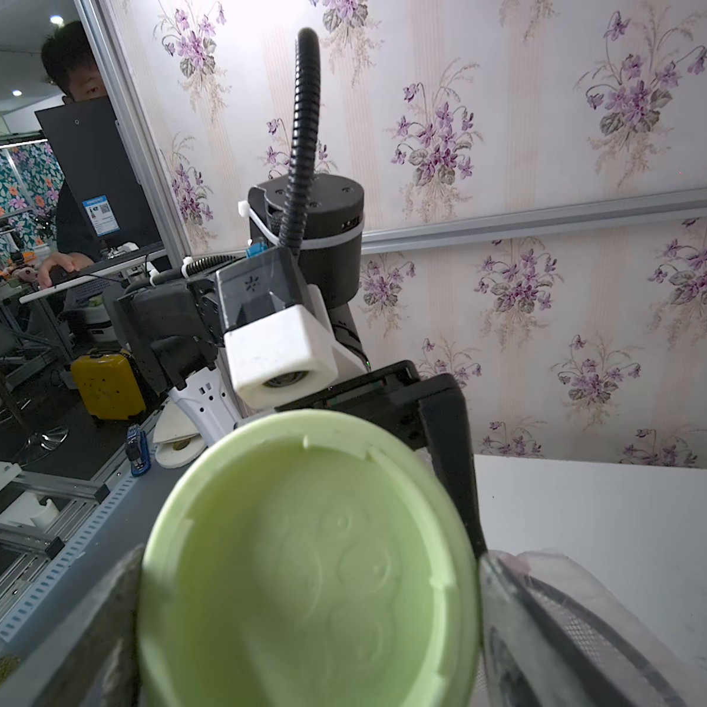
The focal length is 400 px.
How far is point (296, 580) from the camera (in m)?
0.093
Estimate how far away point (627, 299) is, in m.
0.578
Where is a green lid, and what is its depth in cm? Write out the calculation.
Position in the image: (310, 585)
Opposite edges: (144, 558), (473, 558)
Span in pixels = 473 - 144 = 329 px
Real span ≈ 6.9 cm
Depth = focal length * real span / span in pixels = 400 * 6.9 / 329 = 8.4 cm
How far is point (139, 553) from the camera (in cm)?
9.4
